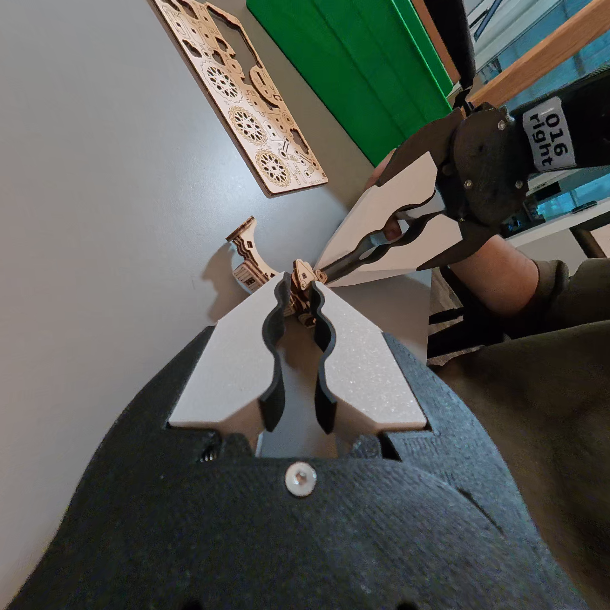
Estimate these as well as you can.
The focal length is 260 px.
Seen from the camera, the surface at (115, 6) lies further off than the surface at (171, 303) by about 3.1 centimetres.
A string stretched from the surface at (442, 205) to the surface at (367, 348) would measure 16.2 centimetres.
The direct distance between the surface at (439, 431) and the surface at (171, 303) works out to 12.1 centimetres.
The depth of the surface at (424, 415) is 6.6 centimetres.
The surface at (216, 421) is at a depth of 6.4 centimetres.
